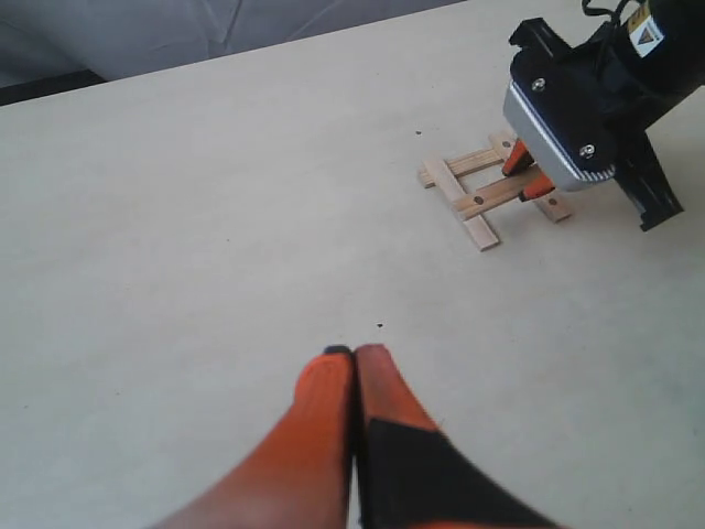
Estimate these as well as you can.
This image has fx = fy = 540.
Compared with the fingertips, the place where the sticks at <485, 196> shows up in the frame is higher.
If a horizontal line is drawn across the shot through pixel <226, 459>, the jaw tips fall above it.
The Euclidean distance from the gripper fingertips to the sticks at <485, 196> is 0.36 m.
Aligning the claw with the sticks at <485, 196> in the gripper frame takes 0.11 m to the right and 0.05 m down.
